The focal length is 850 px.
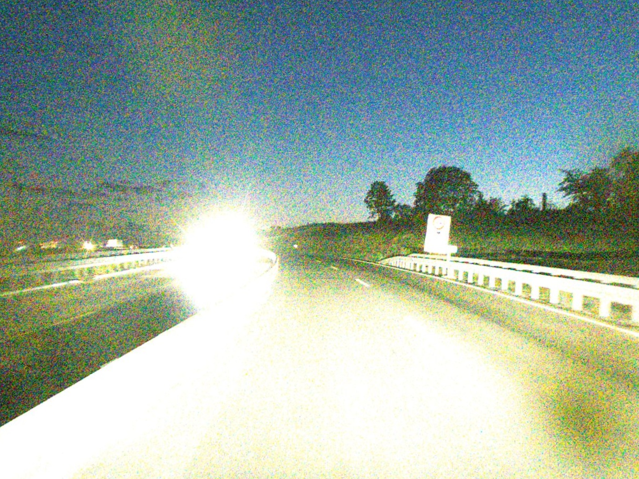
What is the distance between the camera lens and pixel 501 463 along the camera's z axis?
596 centimetres

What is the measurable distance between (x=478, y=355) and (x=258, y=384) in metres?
3.66

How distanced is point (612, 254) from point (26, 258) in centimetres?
2947

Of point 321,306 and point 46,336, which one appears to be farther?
point 321,306

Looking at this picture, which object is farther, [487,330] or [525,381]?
[487,330]

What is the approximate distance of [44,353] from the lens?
11.9 m

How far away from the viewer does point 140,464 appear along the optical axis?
19.7 feet

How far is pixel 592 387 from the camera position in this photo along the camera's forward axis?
29.7 feet

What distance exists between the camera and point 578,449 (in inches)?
250

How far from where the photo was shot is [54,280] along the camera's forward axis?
30363 millimetres

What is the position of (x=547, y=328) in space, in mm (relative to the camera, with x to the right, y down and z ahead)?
(4188, 1556, 15475)

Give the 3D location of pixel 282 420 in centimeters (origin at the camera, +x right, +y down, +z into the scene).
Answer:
(-32, 149, 738)

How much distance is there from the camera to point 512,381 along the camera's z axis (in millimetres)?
9443

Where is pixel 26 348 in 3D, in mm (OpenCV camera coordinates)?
(-4185, 1476, 12381)

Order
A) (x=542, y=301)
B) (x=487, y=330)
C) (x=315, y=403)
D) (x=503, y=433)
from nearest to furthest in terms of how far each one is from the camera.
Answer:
1. (x=503, y=433)
2. (x=315, y=403)
3. (x=487, y=330)
4. (x=542, y=301)

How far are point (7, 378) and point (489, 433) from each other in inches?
221

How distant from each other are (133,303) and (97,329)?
5.74 metres

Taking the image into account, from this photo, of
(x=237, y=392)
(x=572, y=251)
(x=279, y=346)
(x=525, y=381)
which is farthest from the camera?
(x=572, y=251)

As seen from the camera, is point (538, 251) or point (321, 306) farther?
point (538, 251)

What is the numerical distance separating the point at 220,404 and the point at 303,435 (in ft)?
4.73

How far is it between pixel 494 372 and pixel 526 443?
357 cm

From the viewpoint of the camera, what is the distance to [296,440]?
662cm

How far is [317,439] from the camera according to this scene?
668 cm
